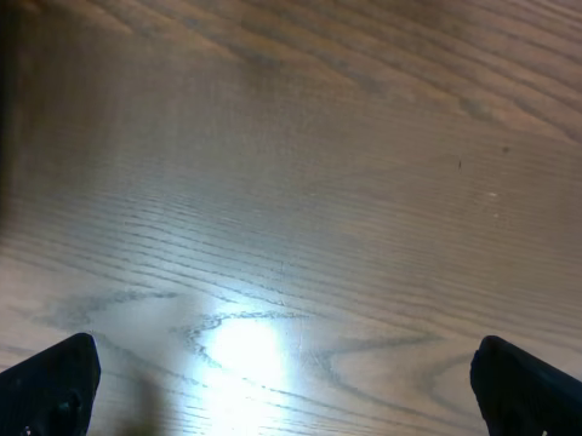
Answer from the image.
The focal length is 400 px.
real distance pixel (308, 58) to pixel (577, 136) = 22.5 cm
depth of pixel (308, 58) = 28.4 cm
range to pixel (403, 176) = 31.0 cm
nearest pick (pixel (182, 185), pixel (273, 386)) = Pixel (182, 185)
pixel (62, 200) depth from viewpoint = 28.8 cm
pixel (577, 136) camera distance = 31.8 cm
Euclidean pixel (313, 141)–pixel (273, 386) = 21.1 cm
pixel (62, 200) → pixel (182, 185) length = 8.9 cm
